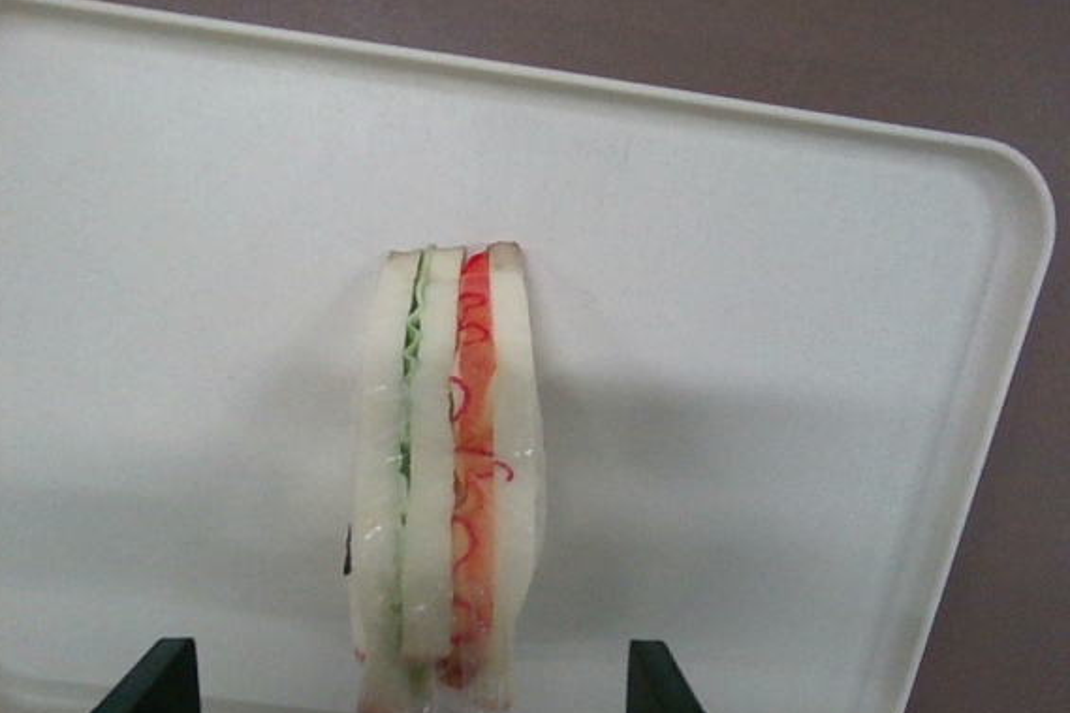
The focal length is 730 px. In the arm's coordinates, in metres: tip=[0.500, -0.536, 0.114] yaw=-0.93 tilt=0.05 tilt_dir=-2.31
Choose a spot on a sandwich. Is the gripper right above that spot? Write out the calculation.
Sandwich: at (444, 540)
Where the gripper would land: (423, 614)
Error right in the image ≈ 0.006 m
Error up in the image ≈ 0.016 m
Image right, in the arm's axes = (cos(yaw), sin(yaw)) = (cos(-0.93), sin(-0.93)) = (0.598, -0.802)
Image up, in the arm's axes = (-sin(yaw), cos(yaw)) = (0.802, 0.598)
Move = error right × image right + error up × image up = 0.006 × (0.598, -0.802) + 0.016 × (0.802, 0.598) = (0.016, 0.005) m
Goal = tip + move = (0.500, -0.536) + (0.016, 0.005) = (0.516, -0.531) m
Distance to move = √(0.016² + 0.005²) = 0.017 m
Lined up (within 0.02 m)? 0.017 < 0.02, so yes
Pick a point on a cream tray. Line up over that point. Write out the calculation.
Cream tray: at (151, 332)
Where the gripper would land: (423, 614)
Error right in the image ≈ -0.100 m
Error up in the image ≈ 0.062 m
Image right, in the arm's axes = (cos(yaw), sin(yaw)) = (cos(-0.93), sin(-0.93)) = (0.598, -0.802)
Image up, in the arm's axes = (-sin(yaw), cos(yaw)) = (0.802, 0.598)
Move = error right × image right + error up × image up = -0.100 × (0.598, -0.802) + 0.062 × (0.802, 0.598) = (-0.010, 0.117) m
Goal = tip + move = (0.500, -0.536) + (-0.010, 0.117) = (0.490, -0.419) m
Distance to move = √((-0.010)² + 0.117²) = 0.117 m
Already lined up (within 0.02 m)? 0.117 ≥ 0.02, so no
